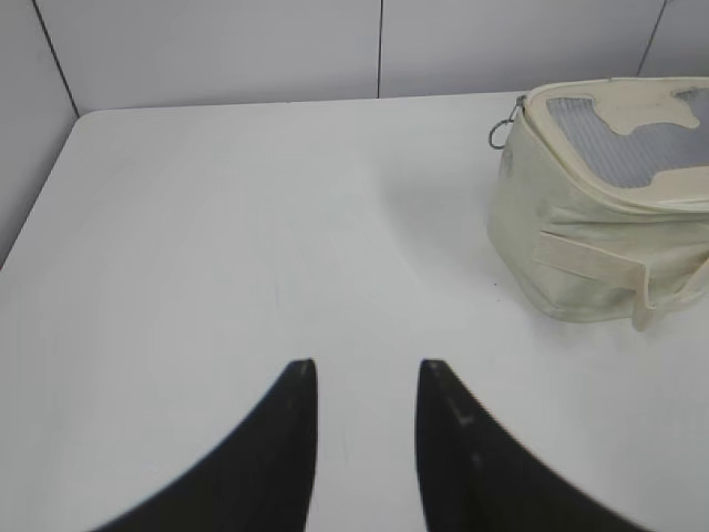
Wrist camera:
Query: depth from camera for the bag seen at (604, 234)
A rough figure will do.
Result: roughly 337 millimeters
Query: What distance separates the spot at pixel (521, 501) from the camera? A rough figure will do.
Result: roughly 69 millimeters
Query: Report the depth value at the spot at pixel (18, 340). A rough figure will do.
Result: roughly 386 millimeters
